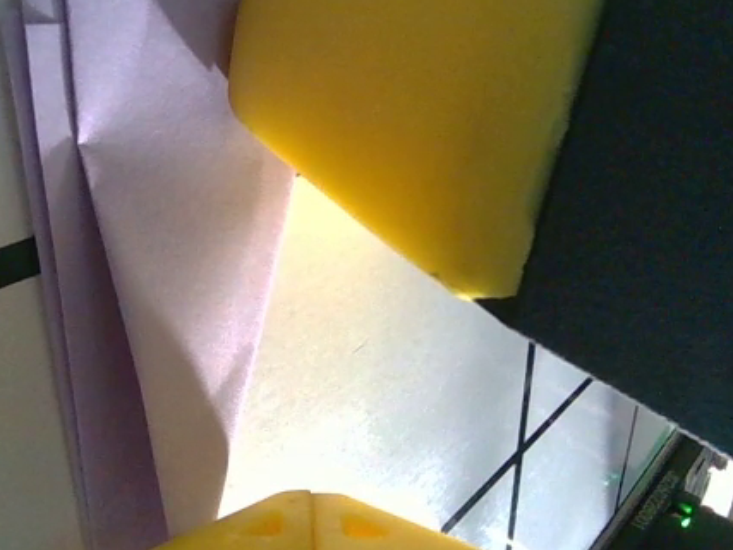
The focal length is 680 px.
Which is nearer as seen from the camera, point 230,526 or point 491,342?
point 230,526

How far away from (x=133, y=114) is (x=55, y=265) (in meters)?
0.02

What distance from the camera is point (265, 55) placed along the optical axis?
7.2cm

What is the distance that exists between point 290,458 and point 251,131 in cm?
5.3

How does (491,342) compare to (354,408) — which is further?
(491,342)

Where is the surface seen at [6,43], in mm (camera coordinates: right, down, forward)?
(-32, -21, 57)

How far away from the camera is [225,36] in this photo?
76 mm

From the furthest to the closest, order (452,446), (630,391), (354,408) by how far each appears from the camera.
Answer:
(452,446) → (354,408) → (630,391)

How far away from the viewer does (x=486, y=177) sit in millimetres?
58

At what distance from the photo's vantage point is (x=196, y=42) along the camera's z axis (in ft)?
0.24

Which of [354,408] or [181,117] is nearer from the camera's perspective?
[181,117]

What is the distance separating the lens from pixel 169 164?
7.4cm

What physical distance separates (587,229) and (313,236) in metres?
0.05

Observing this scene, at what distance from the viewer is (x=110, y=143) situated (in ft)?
0.22

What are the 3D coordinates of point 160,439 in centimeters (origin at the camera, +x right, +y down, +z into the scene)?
(-2.6, 2.1, 8.4)

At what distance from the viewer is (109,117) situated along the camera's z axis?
67mm

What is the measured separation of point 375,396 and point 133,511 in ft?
0.17

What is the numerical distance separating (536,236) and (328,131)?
23mm

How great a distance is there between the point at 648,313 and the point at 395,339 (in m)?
0.07

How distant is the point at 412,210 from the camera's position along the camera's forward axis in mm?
62

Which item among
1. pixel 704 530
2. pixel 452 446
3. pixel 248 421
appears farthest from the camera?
pixel 704 530

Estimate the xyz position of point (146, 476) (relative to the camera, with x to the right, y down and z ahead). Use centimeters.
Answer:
(-2.8, 2.6, 8.4)

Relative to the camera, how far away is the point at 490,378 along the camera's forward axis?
0.523 feet
